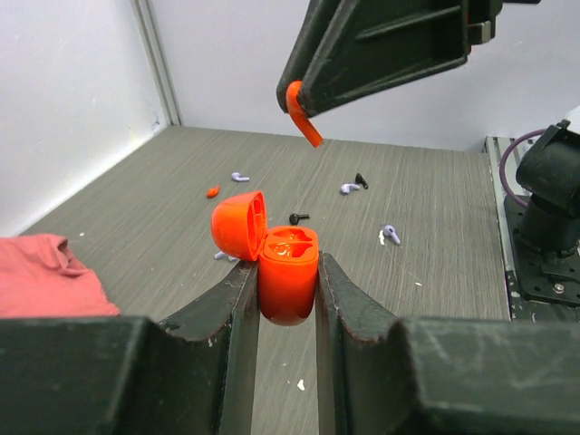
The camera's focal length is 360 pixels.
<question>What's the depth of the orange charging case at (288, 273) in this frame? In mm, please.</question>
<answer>115</answer>
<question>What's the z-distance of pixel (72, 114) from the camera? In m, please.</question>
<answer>0.655</answer>
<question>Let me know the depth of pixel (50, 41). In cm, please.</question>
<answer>59.8</answer>
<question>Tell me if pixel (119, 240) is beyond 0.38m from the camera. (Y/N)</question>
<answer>Y</answer>
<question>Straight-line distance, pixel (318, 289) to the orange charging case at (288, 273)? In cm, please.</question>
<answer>1.1</answer>
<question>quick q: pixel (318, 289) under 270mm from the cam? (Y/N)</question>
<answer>Y</answer>
